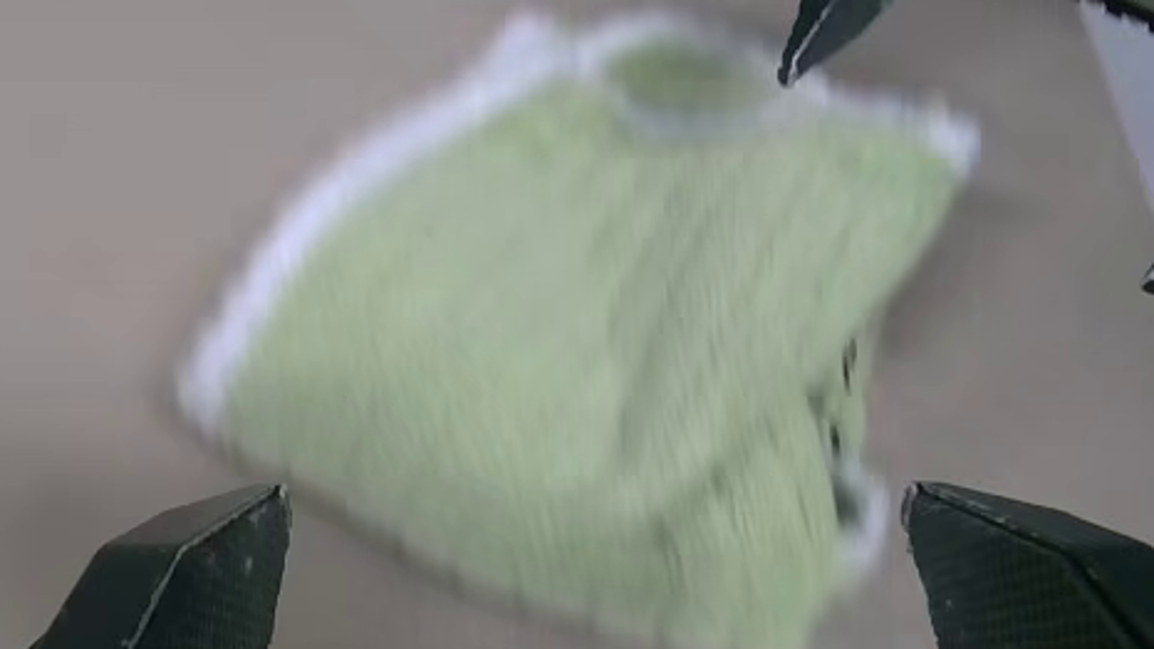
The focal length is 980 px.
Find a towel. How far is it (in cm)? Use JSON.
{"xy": [615, 400], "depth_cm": 20.1}
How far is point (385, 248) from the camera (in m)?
0.22
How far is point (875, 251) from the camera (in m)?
0.24
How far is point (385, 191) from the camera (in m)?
0.23
